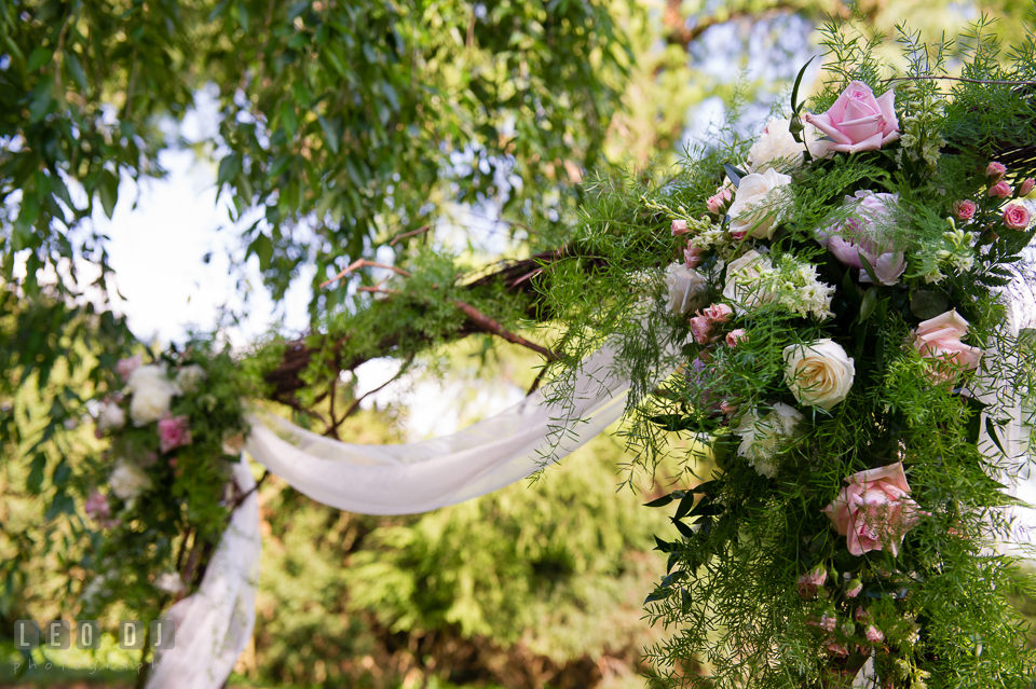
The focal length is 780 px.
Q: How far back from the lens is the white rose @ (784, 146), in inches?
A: about 31.1 inches
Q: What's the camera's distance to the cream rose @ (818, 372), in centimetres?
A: about 67.9 centimetres
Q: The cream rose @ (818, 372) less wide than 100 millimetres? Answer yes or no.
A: yes
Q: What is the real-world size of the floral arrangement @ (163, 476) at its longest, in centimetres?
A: about 54.7 centimetres
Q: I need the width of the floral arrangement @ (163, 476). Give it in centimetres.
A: about 29.3 centimetres
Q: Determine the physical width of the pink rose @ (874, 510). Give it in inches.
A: about 3.1 inches
